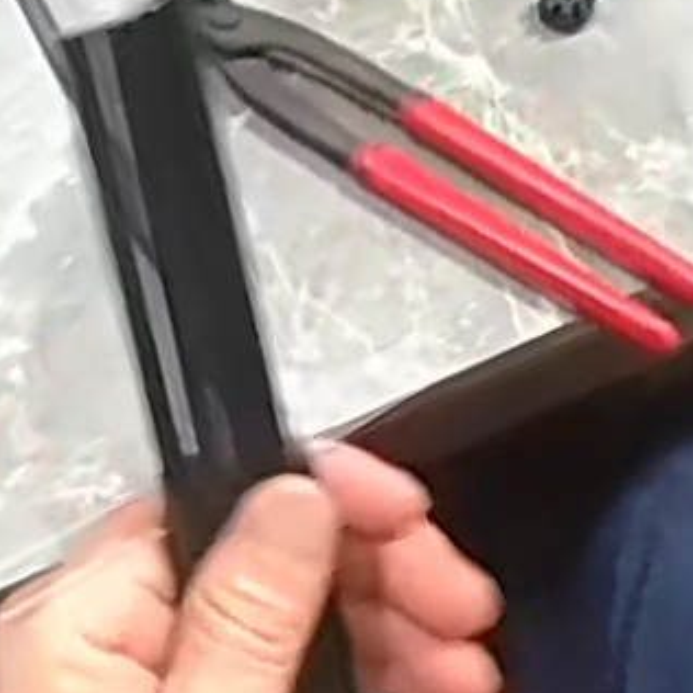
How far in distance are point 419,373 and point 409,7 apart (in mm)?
143

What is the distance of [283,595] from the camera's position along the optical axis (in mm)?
254

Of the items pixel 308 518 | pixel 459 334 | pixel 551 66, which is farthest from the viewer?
pixel 551 66

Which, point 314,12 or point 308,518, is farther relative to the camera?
point 314,12

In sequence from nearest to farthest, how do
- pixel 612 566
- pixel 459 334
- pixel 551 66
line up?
1. pixel 459 334
2. pixel 551 66
3. pixel 612 566

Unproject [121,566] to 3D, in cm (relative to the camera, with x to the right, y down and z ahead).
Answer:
(-4.1, 4.1, 25.6)

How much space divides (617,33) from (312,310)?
5.81 inches

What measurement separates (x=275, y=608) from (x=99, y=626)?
0.032 meters

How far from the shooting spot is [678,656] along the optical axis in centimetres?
49.3

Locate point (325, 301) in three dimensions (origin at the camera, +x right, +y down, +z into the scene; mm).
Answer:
(-6, -13, 417)

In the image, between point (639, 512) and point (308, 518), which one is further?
point (639, 512)

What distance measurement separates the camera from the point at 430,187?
429 millimetres

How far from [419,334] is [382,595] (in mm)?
142

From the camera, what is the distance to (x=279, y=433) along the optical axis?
25.9cm

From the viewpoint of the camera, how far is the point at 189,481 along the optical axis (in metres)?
0.252

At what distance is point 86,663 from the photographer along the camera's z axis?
249 mm

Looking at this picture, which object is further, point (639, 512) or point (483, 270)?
point (639, 512)

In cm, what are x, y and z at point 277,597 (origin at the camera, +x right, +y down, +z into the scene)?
(-1.3, 4.6, 25.3)

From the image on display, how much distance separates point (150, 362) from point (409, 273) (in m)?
0.189

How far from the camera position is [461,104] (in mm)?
457

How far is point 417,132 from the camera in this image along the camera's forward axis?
0.436 meters

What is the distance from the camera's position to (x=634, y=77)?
46.0 cm
